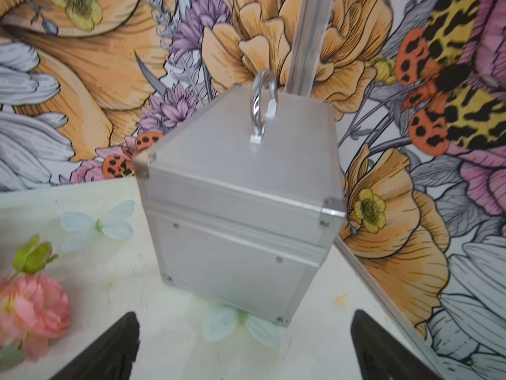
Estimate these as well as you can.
Q1. In the tool frame, what's the up-or-down component of the offset to the silver case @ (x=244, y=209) from the tool axis?
A1. 0.013 m up

Q2. how far left or right do the fingers have to go to be in line with the silver case
A2. 0.001 m to the left

Q3. I need the approach-axis distance from the fingertips to the silver case.
A3. Approx. 0.072 m

